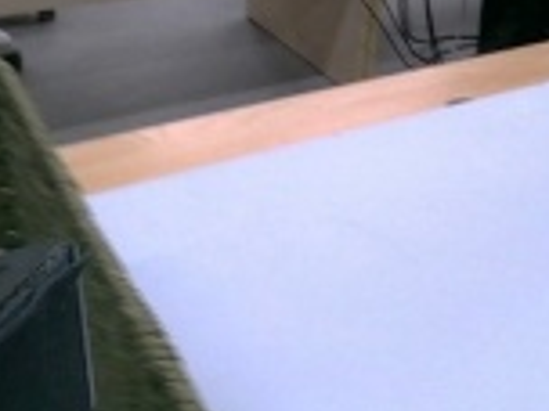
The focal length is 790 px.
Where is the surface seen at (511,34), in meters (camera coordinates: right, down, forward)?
(0.483, -0.349, 1.567)

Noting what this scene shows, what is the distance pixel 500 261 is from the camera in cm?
43.2

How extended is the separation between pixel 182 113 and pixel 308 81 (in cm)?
35.5

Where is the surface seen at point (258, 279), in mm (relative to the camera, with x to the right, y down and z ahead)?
(-8, 39, 414)

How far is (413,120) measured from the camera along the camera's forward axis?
0.57 metres

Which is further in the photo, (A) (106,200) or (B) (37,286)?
(A) (106,200)

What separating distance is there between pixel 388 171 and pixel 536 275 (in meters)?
0.13

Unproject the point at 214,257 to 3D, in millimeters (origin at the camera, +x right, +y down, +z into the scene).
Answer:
(-31, 29, 429)

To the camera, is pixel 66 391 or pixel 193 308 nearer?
pixel 66 391

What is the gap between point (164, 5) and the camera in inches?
93.37

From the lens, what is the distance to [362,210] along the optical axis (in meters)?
0.47

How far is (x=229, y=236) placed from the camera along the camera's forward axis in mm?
445

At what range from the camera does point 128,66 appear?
2009 mm

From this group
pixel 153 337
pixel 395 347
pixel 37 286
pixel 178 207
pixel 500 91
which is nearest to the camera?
pixel 37 286

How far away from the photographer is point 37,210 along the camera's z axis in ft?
1.05

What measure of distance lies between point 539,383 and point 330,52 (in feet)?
5.63

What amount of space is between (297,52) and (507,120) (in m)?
1.60

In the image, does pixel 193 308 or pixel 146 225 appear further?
pixel 146 225

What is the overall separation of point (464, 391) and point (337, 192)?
169 millimetres

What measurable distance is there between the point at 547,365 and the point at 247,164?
0.758 ft

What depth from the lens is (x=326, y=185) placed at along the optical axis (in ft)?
1.61

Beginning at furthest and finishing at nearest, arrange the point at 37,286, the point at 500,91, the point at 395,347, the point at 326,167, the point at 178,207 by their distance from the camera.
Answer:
1. the point at 500,91
2. the point at 326,167
3. the point at 178,207
4. the point at 395,347
5. the point at 37,286

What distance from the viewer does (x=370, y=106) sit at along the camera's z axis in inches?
24.65
